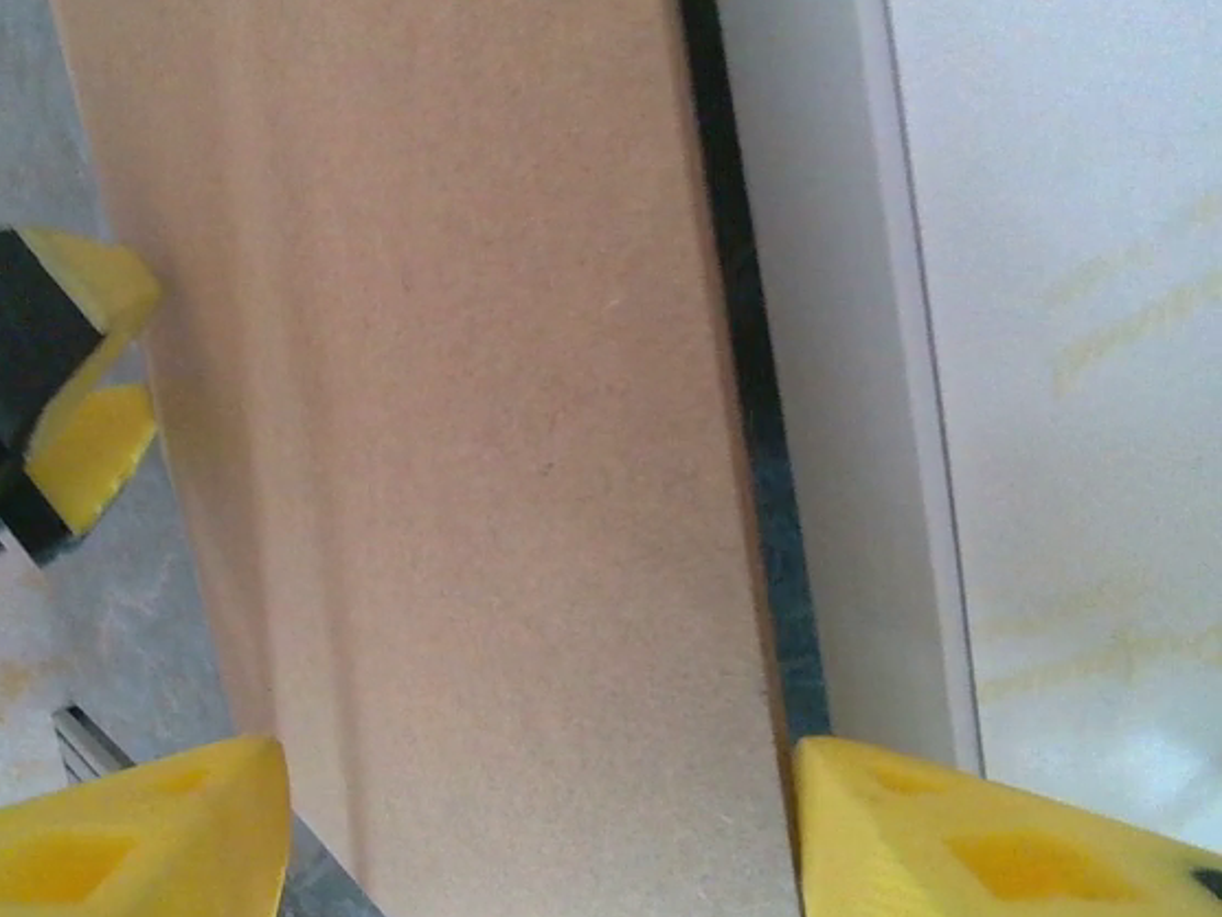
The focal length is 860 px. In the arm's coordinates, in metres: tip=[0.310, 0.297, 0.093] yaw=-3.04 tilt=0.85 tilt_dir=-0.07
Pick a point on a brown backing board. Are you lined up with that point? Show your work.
Brown backing board: at (398, 165)
Spot straight below the gripper: (707, 674)
Offset right in the picture ≈ -0.072 m
Offset up in the picture ≈ 0.064 m
Picture right, in the arm's axes = (cos(yaw), sin(yaw)) = (cos(-3.04), sin(-3.04)) = (-0.995, -0.101)
Picture up, in the arm's axes = (-sin(yaw), cos(yaw)) = (0.101, -0.995)
Move = offset right × picture right + offset up × picture up = -0.072 × (-0.995, -0.101) + 0.064 × (0.101, -0.995) = (0.078, -0.056) m
Goal = tip + move = (0.310, 0.297) + (0.078, -0.056) = (0.388, 0.241) m
Length of the move = √(0.078² + (-0.056)²) = 0.096 m
Lined up (within 0.02 m)? 0.096 ≥ 0.02, so no
